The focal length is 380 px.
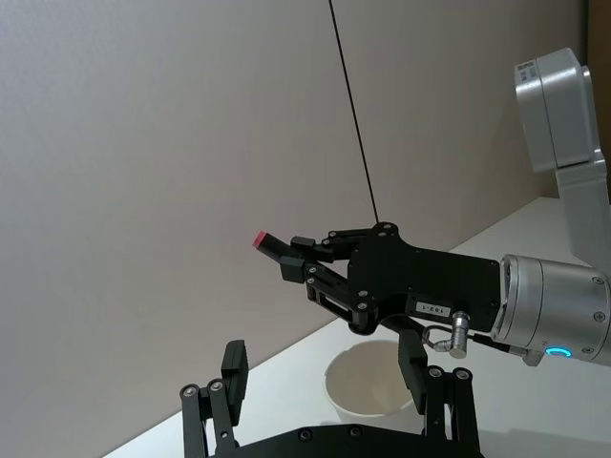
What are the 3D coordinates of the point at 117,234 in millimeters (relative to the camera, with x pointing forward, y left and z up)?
(414, 209, -12)

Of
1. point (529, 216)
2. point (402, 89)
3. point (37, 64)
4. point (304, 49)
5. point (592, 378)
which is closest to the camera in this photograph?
point (37, 64)

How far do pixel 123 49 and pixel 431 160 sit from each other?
0.47m

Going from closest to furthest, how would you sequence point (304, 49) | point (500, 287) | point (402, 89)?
point (500, 287) → point (304, 49) → point (402, 89)

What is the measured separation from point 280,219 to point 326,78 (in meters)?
0.20

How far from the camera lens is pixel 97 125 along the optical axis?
0.39 metres

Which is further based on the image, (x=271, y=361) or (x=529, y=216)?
(x=529, y=216)

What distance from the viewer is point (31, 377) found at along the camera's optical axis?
396 millimetres

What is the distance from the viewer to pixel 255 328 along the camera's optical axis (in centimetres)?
52.2

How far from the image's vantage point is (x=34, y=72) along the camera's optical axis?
35.1 centimetres

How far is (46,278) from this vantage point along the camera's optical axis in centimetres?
38.6

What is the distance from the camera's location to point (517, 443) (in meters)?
0.35

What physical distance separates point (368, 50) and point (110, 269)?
44.1 centimetres

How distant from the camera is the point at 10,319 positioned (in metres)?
0.38

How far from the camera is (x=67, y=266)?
39.5 centimetres

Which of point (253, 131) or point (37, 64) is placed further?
point (253, 131)

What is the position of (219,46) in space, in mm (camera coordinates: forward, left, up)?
(431, 101, 204)

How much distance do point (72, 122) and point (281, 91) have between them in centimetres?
23.7

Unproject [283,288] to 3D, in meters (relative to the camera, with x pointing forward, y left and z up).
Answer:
(0.532, 0.034, -0.092)

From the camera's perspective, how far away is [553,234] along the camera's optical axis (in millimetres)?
667

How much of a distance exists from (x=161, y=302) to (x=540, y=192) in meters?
0.78

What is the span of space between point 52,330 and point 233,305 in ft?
0.66

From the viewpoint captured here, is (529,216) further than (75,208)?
Yes
